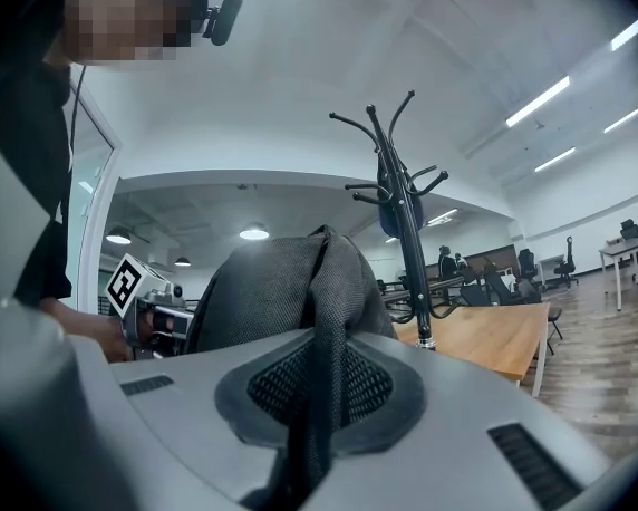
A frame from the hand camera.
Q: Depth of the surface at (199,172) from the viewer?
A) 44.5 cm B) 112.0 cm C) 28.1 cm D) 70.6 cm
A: B) 112.0 cm
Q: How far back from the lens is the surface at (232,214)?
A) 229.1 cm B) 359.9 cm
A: B) 359.9 cm
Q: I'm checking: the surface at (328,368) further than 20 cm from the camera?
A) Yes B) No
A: B) No
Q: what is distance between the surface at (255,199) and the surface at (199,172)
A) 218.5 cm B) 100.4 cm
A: A) 218.5 cm
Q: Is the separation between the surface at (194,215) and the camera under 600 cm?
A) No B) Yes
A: B) Yes
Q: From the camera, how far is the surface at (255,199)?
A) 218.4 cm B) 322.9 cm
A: B) 322.9 cm
